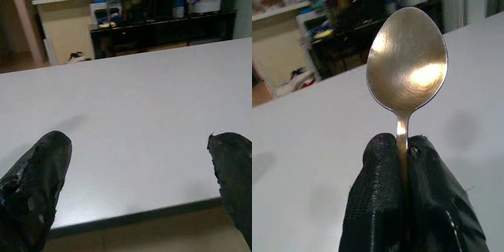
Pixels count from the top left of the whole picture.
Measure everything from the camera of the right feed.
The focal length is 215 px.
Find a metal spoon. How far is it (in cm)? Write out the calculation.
Position in the image: (407, 58)
Edges: (366, 79), (427, 102)
Size in the image = sqrt((427 - 366)^2 + (102 - 79)^2) = 65 px
Real size ≈ 3.6 cm
Depth = focal length * real size / size in the image = 215 * 3.6 / 65 = 11.9 cm
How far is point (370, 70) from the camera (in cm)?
12.0
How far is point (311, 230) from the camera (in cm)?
23.2
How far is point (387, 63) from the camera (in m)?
0.117
